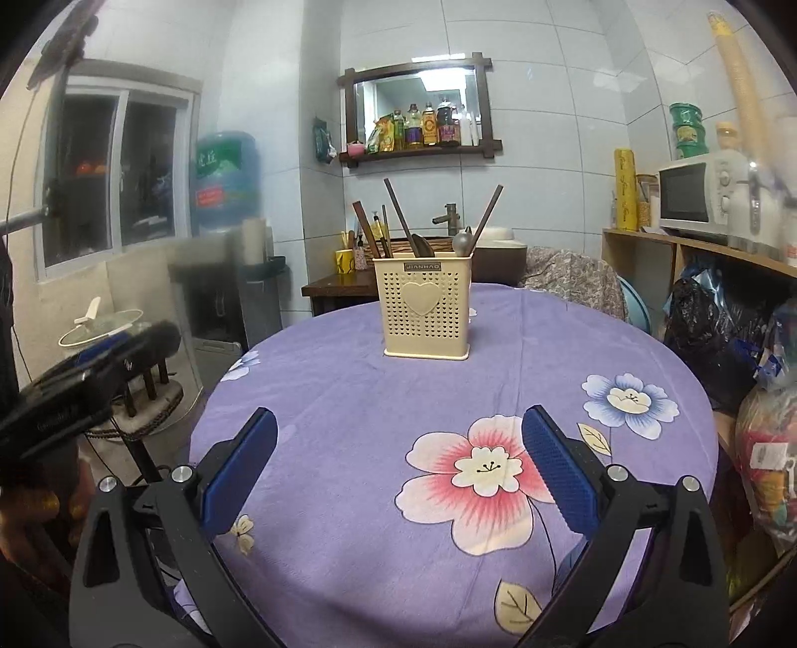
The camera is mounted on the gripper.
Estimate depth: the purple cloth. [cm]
That's 15.7 cm.

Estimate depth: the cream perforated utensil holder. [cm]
That's 43.7 cm.

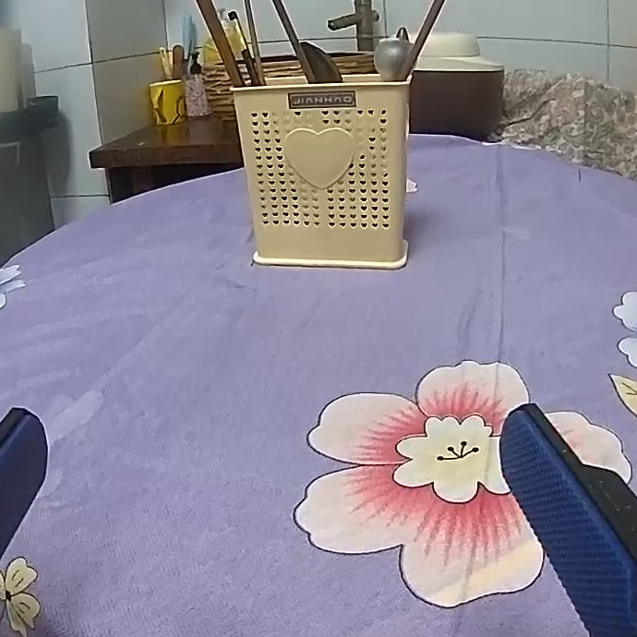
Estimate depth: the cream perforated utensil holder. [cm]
That's 44.3 cm.

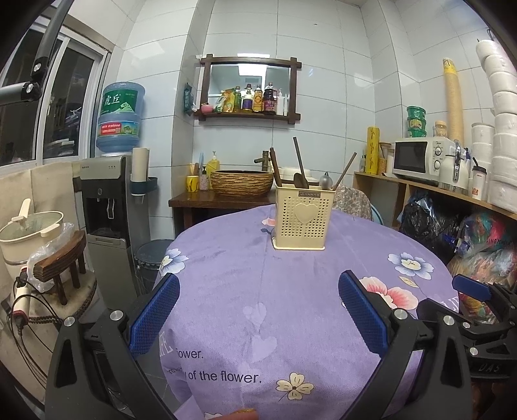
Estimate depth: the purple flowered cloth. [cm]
That's 23.6 cm.

